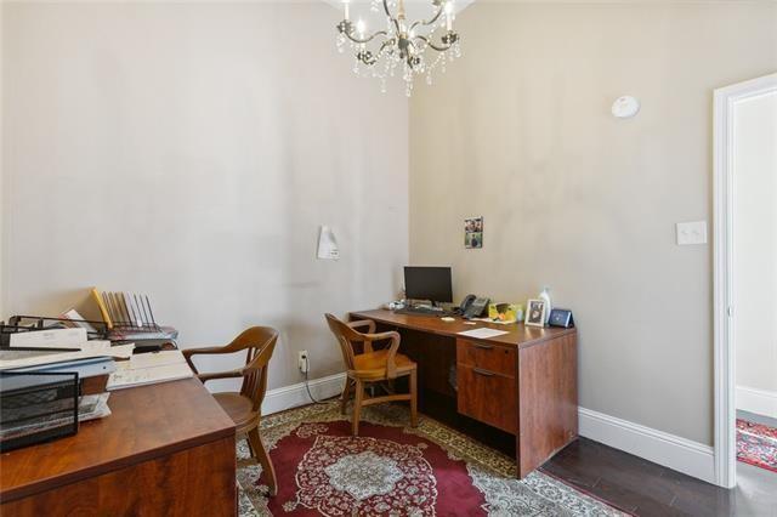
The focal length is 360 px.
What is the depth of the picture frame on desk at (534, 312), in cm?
247.3
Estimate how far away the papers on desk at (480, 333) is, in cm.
224.2
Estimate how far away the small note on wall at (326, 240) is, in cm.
306.6
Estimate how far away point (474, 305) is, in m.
2.836
